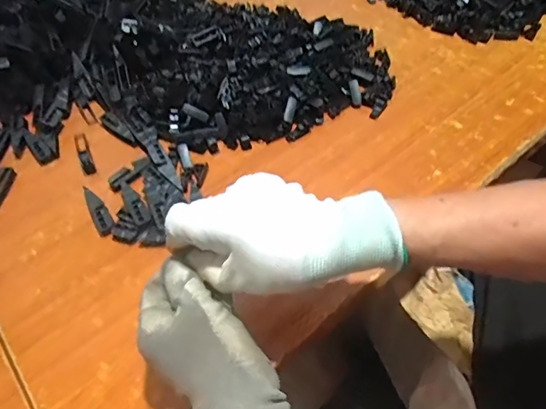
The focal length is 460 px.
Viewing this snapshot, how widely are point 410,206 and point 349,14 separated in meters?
0.445

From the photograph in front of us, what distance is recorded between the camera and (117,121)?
546 millimetres

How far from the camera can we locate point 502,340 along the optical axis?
1.673ft

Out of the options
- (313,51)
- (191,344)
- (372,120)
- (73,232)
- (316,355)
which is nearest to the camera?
(191,344)

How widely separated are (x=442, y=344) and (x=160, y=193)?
0.332 meters

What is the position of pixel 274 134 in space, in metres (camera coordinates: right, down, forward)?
(0.002, -0.079, 0.517)

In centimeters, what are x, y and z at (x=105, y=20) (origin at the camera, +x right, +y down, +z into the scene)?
(-22.3, -24.5, 61.4)

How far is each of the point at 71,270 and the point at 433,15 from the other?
545 mm

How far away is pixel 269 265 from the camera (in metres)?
0.295

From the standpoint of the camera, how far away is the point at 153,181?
0.482m

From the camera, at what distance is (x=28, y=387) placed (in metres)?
0.375

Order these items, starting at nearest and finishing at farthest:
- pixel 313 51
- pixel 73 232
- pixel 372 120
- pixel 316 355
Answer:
1. pixel 73 232
2. pixel 372 120
3. pixel 313 51
4. pixel 316 355

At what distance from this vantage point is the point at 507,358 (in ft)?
1.669

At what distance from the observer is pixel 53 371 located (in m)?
0.381

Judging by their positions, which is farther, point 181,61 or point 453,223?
point 181,61

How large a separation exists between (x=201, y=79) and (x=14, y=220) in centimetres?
25.5

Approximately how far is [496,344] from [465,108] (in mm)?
268

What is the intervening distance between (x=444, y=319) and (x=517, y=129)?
22.0 cm

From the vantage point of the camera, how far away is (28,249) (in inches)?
17.95

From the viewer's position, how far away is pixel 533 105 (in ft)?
1.705

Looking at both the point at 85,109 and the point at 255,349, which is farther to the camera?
the point at 85,109

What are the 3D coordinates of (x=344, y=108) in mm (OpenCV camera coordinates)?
(83, -112, 537)
